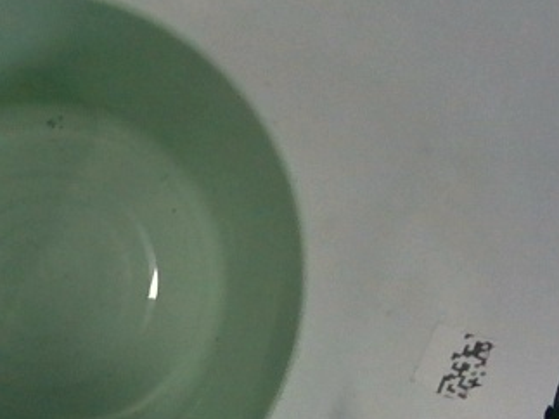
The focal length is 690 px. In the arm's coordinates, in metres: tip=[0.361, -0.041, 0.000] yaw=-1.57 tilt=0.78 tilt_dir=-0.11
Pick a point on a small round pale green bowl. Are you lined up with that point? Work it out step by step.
Small round pale green bowl: pixel (0, 284)
Going straight down, the gripper lands at: (211, 382)
Gap right in the picture ~ -0.055 m
Gap up in the picture ~ 0.024 m
Picture right, in the arm's axes = (cos(yaw), sin(yaw)) = (cos(-1.57), sin(-1.57)) = (0.001, -1.000)
Picture up, in the arm's axes = (-sin(yaw), cos(yaw)) = (1.000, 0.001)
Move = gap right * picture right + gap up * picture up = -0.055 * (0.001, -1.000) + 0.024 * (1.000, 0.001) = (0.024, 0.055) m
New position = tip + move = (0.361, -0.041) + (0.024, 0.055) = (0.385, 0.014) m
Distance to move = sqrt(0.024**2 + 0.055**2) = 0.060 m
Lined up (within 0.02 m)? 0.060 >= 0.02, so no
